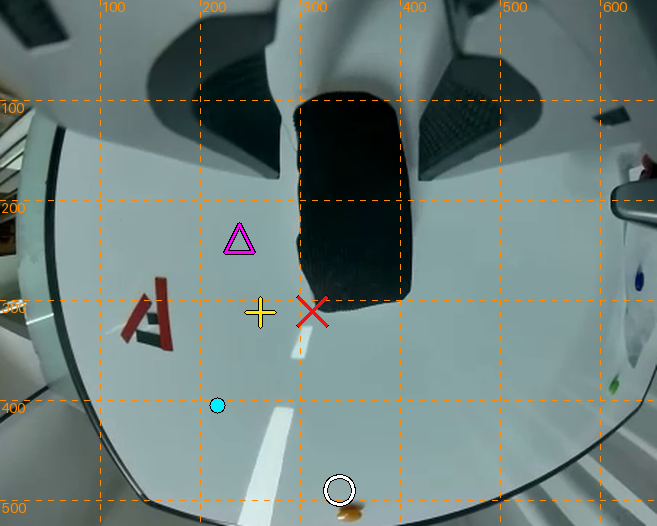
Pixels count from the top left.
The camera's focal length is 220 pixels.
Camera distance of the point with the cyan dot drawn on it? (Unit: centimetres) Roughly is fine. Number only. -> 15
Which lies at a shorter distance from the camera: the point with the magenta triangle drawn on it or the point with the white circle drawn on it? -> point with the magenta triangle drawn on it
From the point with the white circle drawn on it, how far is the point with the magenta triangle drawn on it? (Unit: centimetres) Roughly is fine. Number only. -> 26
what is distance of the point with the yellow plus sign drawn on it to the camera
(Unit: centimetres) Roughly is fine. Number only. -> 14
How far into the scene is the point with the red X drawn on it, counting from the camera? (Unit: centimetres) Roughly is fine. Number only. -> 14
